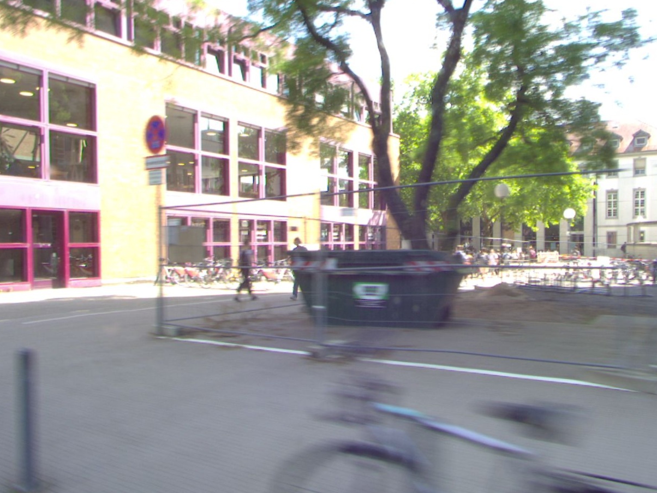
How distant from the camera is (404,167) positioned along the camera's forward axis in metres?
44.4

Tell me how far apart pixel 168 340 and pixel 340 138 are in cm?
1036

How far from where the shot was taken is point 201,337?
8.40 metres

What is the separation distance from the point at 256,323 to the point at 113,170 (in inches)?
569

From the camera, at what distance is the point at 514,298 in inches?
667

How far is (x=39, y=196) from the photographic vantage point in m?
19.4

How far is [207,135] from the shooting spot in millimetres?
30893

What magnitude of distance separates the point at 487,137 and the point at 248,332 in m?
12.7

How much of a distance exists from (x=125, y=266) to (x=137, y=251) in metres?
0.76

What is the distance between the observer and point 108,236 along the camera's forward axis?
21471 mm

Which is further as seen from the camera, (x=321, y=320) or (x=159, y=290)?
(x=159, y=290)

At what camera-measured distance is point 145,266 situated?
74.6ft

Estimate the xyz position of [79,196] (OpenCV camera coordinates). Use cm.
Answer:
(-900, -173, 2054)

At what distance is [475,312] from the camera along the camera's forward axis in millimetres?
13661

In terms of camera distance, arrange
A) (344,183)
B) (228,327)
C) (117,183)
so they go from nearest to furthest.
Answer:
(228,327), (117,183), (344,183)

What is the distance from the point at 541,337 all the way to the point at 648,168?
62663mm

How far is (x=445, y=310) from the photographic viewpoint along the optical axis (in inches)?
336

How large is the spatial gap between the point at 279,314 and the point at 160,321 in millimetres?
2330

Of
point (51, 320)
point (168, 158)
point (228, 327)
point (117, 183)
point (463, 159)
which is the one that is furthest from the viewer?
point (117, 183)

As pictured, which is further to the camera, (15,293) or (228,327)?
(15,293)

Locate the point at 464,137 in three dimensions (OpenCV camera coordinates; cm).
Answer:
(532, -408, 2048)

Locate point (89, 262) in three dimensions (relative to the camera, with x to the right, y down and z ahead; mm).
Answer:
(-10277, 655, 24316)

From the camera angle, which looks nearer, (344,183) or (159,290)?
(159,290)
